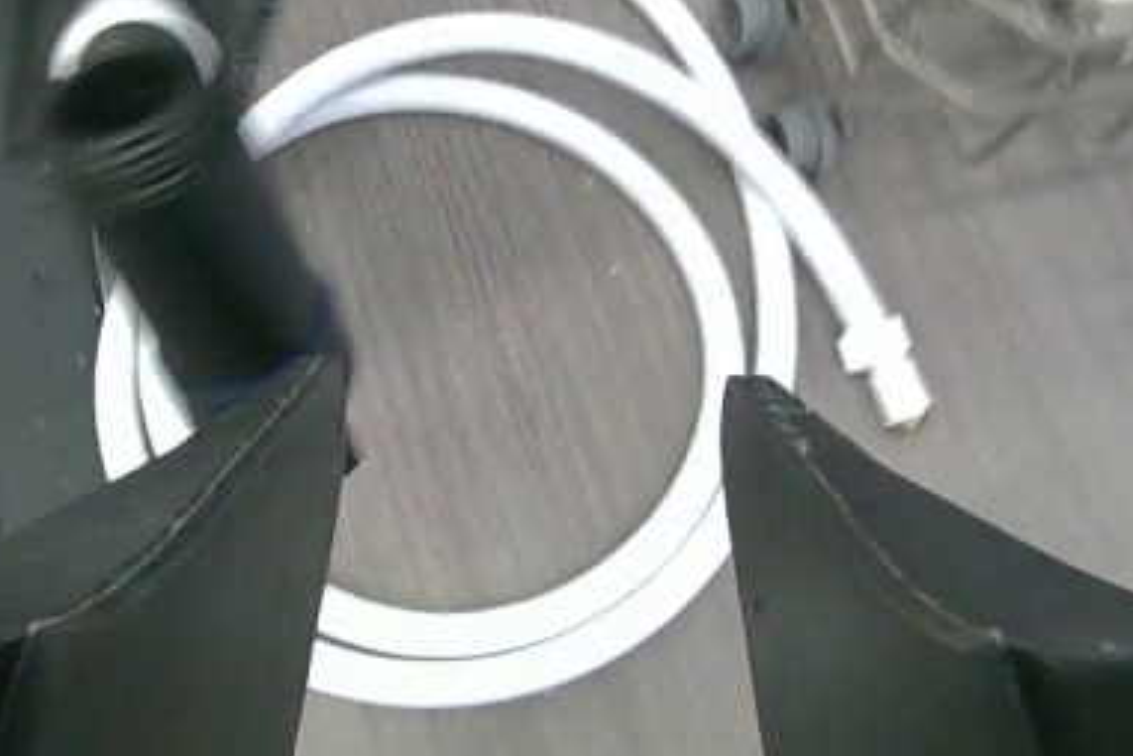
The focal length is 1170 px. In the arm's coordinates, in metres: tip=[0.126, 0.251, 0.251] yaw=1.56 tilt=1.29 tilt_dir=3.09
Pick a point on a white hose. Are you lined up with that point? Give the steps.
White hose: pixel (382, 656)
Where the gripper would land if lowered straight down: (444, 607)
Error right in the picture ≈ -0.018 m
Error up in the picture ≈ -0.014 m
Picture right, in the arm's axes = (cos(yaw), sin(yaw)) = (cos(1.56), sin(1.56)) = (0.011, 1.000)
Picture up, in the arm's axes = (-sin(yaw), cos(yaw)) = (-1.000, 0.011)
Move = error right × picture right + error up × picture up = -0.018 × (0.011, 1.000) + (-0.014) × (-1.000, 0.011) = (0.014, -0.018) m
Target = tip + move = (0.126, 0.251) + (0.014, -0.018) = (0.140, 0.233) m
Distance to move = √(0.014² + (-0.018)²) = 0.023 m
Lined up (within 0.02 m)? 0.023 ≥ 0.02, so no
